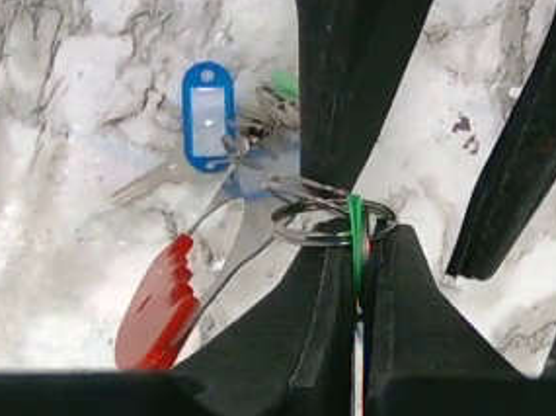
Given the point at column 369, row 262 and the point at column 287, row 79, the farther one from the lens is the point at column 287, row 79.
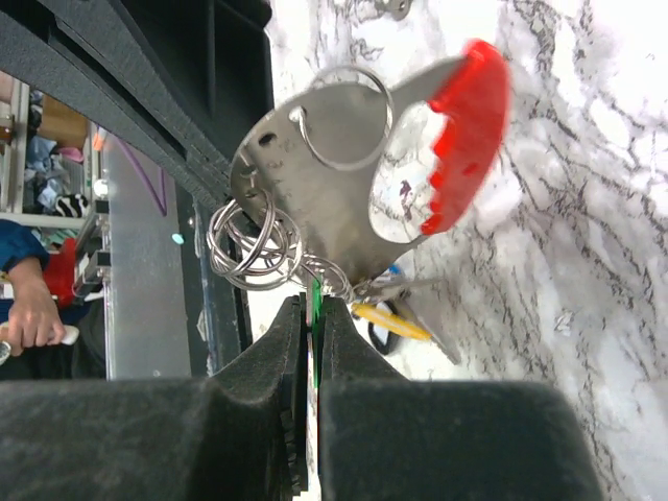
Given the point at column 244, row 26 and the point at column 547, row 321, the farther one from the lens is the point at column 547, row 321.
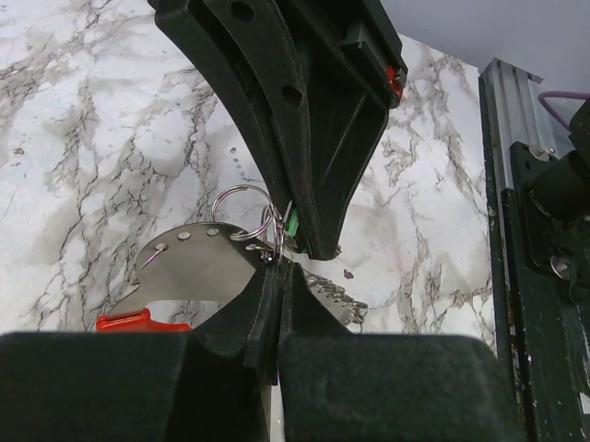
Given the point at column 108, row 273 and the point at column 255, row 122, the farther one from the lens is the point at column 108, row 273.
